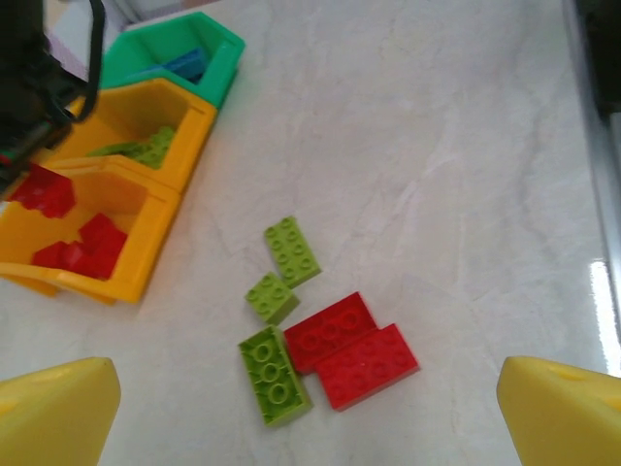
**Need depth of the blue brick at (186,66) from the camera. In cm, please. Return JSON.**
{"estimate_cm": 48.3}

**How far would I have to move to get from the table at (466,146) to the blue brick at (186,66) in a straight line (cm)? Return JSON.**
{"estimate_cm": 35.5}

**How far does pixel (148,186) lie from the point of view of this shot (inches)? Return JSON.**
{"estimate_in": 14.8}

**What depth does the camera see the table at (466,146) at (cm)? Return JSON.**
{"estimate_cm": 33.4}

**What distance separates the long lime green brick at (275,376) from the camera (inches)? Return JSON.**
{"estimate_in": 10.8}

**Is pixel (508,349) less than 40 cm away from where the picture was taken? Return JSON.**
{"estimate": true}

